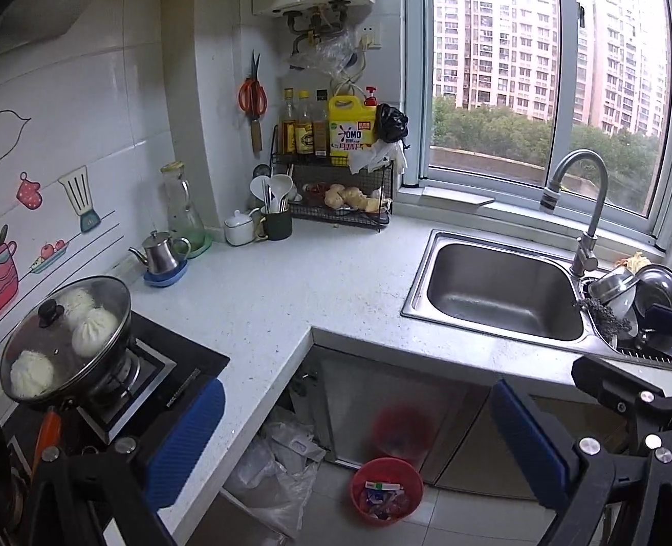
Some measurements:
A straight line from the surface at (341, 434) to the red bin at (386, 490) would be 27 cm long.
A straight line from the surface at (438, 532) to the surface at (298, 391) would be 73 cm long.
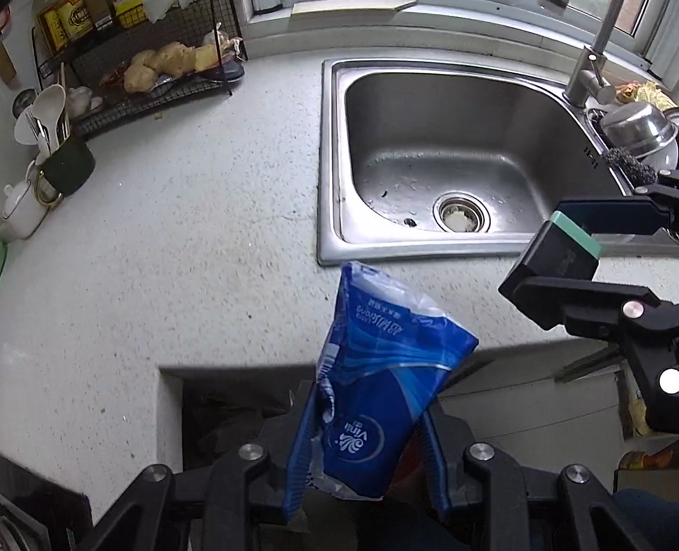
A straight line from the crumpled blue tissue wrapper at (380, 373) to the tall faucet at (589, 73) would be 59 cm long.
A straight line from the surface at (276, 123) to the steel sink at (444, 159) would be 36 cm long.
